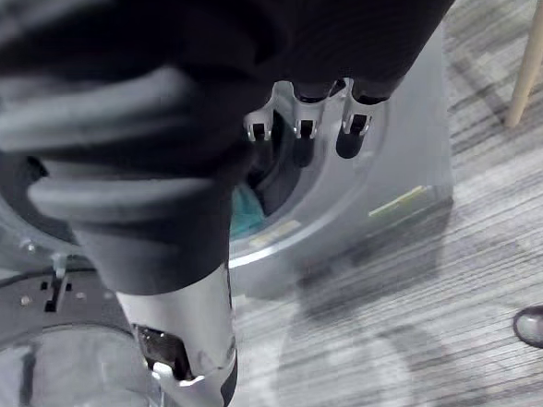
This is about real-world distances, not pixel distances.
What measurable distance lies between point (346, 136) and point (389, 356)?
53.6 centimetres

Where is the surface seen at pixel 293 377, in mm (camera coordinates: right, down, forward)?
(49, 394, 626)

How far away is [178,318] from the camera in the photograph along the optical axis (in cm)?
8.8

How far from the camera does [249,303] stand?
732 millimetres

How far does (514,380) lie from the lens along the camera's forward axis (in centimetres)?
43.8

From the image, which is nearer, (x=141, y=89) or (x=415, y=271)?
(x=141, y=89)

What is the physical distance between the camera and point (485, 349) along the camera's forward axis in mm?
467

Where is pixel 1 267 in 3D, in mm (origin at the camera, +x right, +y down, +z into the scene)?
(-293, 69, 299)

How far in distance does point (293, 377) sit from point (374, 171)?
0.521 metres

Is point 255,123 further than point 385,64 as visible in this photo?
Yes

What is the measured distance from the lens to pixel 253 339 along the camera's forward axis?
0.702 meters

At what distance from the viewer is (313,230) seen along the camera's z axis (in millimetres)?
473

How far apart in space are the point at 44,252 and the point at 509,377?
693 millimetres

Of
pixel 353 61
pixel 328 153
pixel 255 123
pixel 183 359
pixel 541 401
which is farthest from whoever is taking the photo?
pixel 541 401

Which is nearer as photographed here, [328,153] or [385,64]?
[385,64]

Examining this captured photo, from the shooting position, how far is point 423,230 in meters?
0.554

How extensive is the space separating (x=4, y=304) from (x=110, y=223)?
1.160ft

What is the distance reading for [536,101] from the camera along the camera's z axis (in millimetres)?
503

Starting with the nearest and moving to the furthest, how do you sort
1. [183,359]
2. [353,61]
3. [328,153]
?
[353,61] < [183,359] < [328,153]

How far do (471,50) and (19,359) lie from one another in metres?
0.881

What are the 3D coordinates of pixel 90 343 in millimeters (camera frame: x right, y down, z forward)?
(-221, 172, 338)

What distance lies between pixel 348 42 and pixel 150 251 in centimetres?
6.9

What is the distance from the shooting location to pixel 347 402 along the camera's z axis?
21.79 inches
